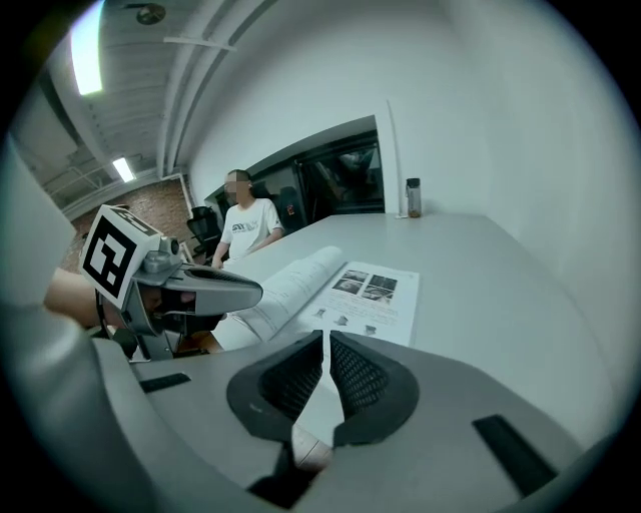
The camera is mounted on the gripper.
Which is farther out, the book seen at [345, 290] or the surface at [262, 339]?
the book seen at [345, 290]
I need to know: is the surface at [219, 159] over 400 centimeters from the camera? Reply YES or NO.
NO
distance from camera to the surface at [319, 130] in cm? Roughly is fine.
87 centimeters
If I'm looking through this camera, how far away is the surface at [201, 182] in cm? Roughly is fine.
232 centimeters
Can you measure the book seen at [345, 290] to the surface at [399, 262] in cm? Roughly is fine.
17 centimeters
Tell me how far into the scene the surface at [279, 248] sits, measured from the camera. Measure in cm. Roughly is fine.
61 centimeters
